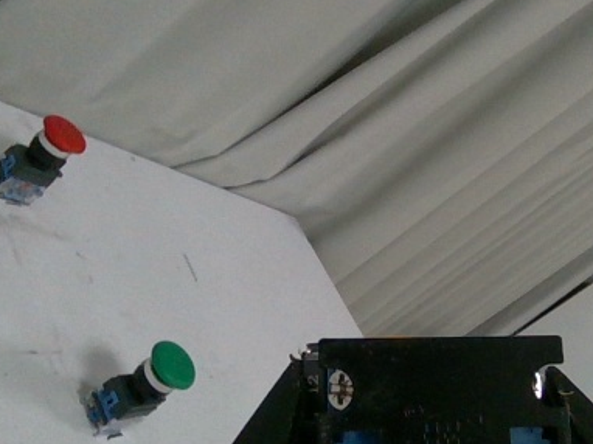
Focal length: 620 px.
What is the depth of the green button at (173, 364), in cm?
45.5
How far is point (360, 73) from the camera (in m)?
0.750
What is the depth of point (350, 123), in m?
0.860
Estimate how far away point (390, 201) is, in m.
1.038
